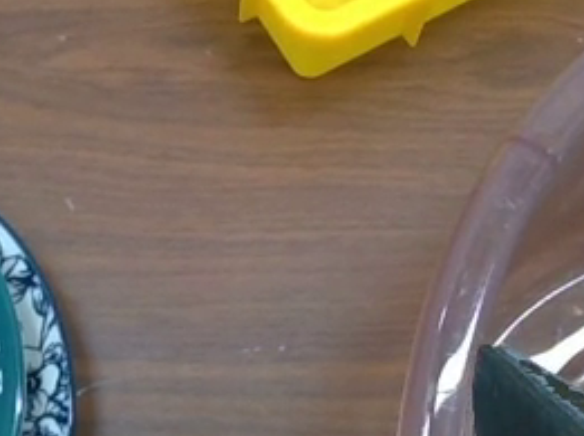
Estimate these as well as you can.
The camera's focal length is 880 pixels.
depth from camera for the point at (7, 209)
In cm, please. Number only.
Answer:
35.2
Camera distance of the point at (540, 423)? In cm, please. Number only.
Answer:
11.6
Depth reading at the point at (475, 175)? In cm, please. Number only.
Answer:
37.8
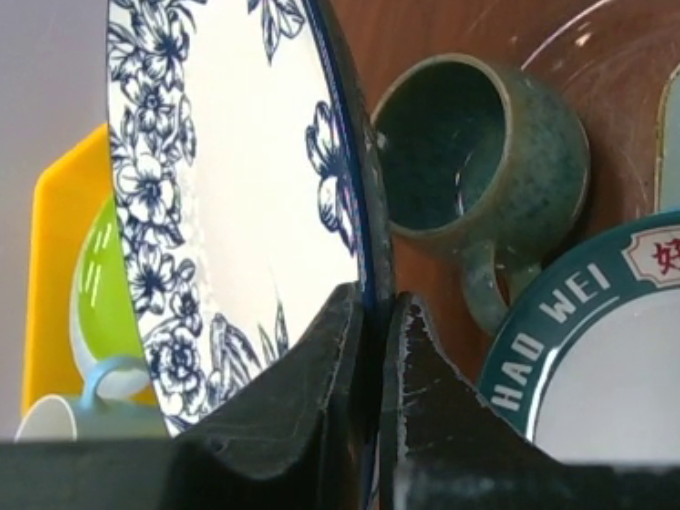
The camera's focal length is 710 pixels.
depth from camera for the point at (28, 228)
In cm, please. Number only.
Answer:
69.2
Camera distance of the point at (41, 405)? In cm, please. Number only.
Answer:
49.3
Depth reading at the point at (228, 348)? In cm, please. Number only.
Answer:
26.2
